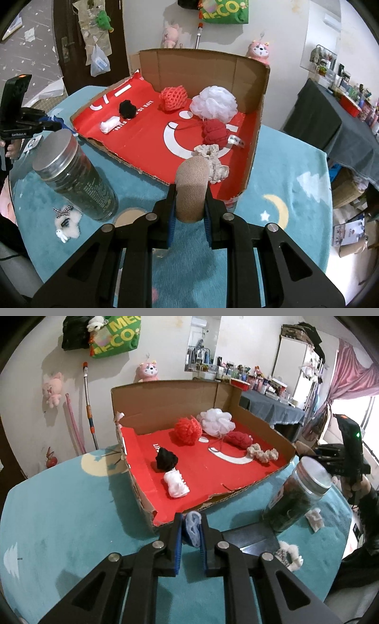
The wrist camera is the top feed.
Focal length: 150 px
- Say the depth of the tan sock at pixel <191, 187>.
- Depth: 3.8 in.
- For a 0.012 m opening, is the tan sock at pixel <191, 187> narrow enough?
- No
